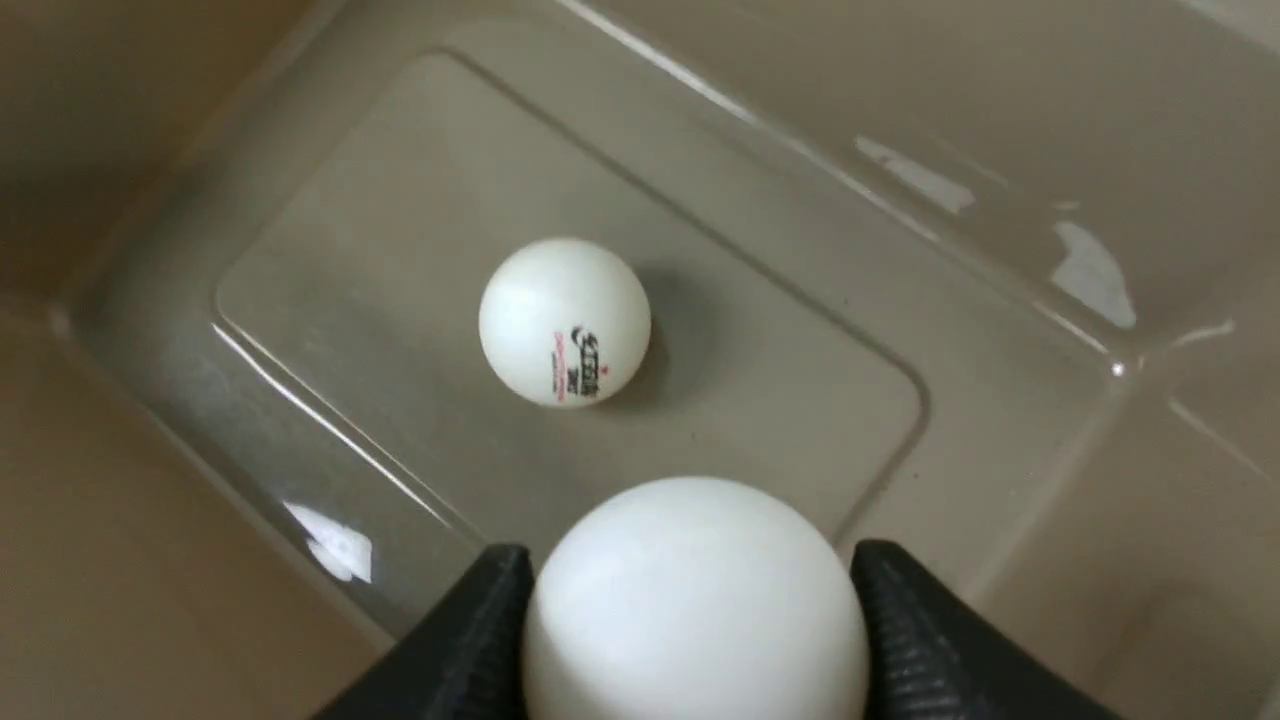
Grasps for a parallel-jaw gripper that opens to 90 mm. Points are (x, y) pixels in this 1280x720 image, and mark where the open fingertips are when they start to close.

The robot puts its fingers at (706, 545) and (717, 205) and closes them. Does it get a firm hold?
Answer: No

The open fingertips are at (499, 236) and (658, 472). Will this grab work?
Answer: Yes

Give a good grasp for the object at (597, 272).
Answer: [[483, 421], [677, 267]]

